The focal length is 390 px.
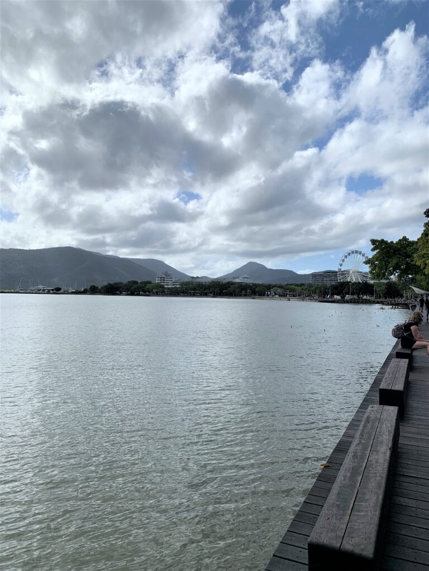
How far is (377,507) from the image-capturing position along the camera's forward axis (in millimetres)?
3295

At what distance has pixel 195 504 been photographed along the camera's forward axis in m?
6.45

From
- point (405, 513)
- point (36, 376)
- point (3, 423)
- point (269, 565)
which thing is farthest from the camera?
point (36, 376)

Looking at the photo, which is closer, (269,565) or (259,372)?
(269,565)

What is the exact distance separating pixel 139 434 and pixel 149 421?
102cm

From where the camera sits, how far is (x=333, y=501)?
11.3ft

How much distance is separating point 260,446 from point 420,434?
339 centimetres

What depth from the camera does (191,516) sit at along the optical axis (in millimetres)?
6105

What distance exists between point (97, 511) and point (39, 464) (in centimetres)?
251

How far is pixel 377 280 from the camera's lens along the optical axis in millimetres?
41594

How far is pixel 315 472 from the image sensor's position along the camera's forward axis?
7.43 m

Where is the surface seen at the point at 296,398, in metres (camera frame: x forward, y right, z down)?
(12.93, 2.73, 3.75)

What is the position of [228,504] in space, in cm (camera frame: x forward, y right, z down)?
(641, 22, 360)

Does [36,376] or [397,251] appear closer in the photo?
[36,376]

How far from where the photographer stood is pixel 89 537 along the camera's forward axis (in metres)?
5.62

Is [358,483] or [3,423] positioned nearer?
[358,483]

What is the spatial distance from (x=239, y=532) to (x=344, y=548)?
3.29 meters

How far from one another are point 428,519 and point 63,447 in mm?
7610

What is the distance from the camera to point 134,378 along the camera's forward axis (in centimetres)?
1630

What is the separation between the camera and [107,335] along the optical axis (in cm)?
3266

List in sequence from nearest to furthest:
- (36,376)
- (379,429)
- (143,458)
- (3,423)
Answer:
(379,429)
(143,458)
(3,423)
(36,376)

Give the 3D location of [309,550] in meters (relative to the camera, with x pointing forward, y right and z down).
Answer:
(2.99, 0.72, 2.03)

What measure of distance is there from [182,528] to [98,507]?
156 centimetres
